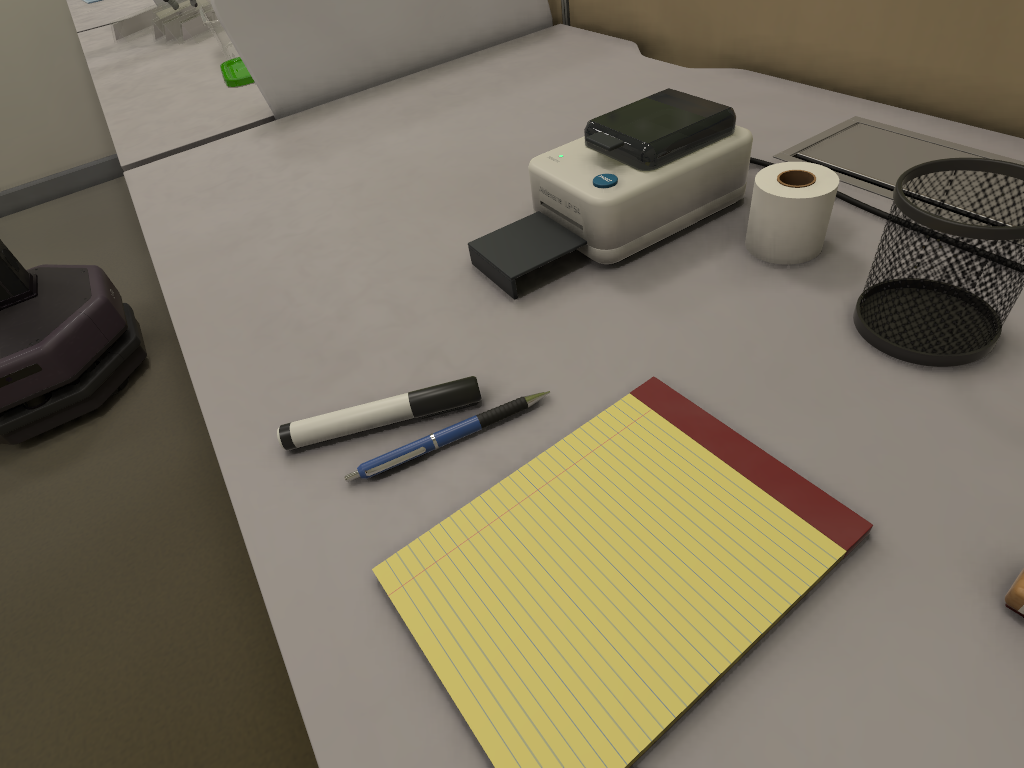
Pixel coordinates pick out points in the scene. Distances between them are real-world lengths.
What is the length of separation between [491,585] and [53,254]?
2841 mm

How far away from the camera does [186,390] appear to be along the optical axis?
165.6 centimetres

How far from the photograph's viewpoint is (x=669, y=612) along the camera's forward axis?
280mm

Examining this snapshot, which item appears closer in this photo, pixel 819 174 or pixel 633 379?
pixel 633 379

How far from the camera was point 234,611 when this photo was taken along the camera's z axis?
45.41 inches

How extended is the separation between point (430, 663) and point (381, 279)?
0.348 metres

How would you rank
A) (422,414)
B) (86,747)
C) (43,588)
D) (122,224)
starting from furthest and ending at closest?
(122,224) > (43,588) > (86,747) > (422,414)

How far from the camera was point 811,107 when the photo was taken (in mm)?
661

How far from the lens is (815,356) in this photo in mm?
394

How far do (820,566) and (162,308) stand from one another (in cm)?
216.9

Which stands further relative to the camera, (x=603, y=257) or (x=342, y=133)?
(x=342, y=133)

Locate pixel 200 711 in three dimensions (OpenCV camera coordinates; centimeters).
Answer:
(-53.7, 56.4, 102.7)

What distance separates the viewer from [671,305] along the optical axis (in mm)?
451

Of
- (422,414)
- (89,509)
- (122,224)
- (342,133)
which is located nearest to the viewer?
(422,414)

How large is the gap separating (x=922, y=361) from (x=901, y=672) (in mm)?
201

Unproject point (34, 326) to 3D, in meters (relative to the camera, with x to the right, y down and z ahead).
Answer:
(-1.216, -0.146, 1.517)

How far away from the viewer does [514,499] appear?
33.7 cm

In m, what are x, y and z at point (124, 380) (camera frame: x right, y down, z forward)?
(-1.086, -0.010, 1.669)

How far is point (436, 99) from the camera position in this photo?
2.783ft

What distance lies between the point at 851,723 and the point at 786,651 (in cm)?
3.4

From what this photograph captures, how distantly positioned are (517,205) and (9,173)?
317.0cm

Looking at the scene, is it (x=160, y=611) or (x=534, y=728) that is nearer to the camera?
(x=534, y=728)

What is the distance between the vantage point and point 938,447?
0.332 m
